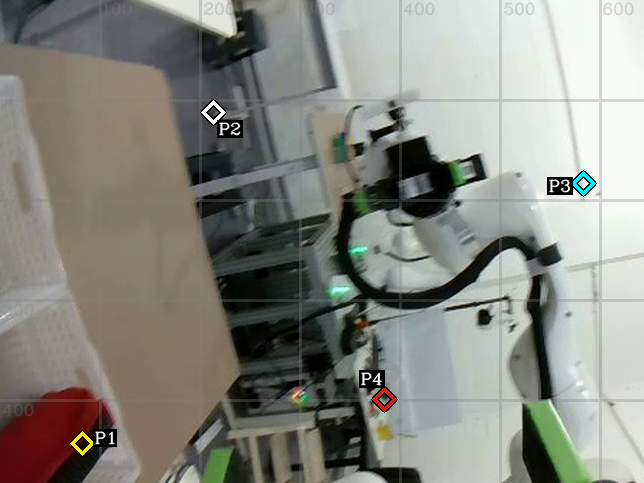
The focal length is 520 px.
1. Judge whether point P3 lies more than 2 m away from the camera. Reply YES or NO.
YES
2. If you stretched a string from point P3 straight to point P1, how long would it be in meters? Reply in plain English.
It's about 4.2 m.
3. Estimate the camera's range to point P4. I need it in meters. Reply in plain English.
2.3 m or so.
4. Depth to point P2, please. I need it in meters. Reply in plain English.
Roughly 3.4 m.
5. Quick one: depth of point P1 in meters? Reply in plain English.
Around 0.4 m.
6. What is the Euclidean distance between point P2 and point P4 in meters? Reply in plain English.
Straight line: 2.2 m.
